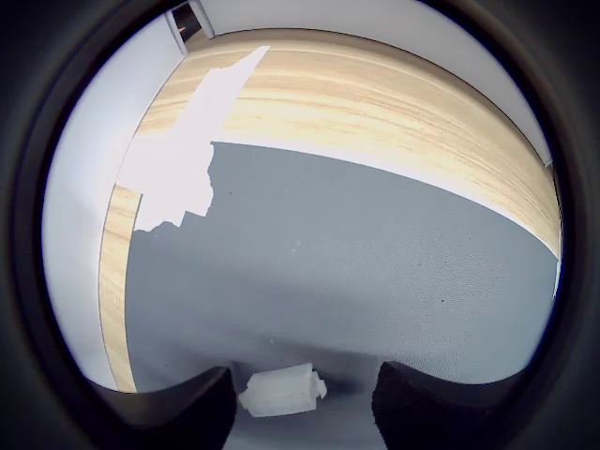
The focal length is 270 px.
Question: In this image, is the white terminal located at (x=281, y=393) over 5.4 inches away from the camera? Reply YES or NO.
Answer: NO

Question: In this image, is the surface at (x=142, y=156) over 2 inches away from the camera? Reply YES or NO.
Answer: YES

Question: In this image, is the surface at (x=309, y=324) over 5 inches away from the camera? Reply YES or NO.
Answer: NO

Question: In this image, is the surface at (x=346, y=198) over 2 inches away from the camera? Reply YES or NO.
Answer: YES

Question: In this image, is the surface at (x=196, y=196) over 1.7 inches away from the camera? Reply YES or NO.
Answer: YES

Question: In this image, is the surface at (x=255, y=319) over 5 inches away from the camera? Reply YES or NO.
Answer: NO

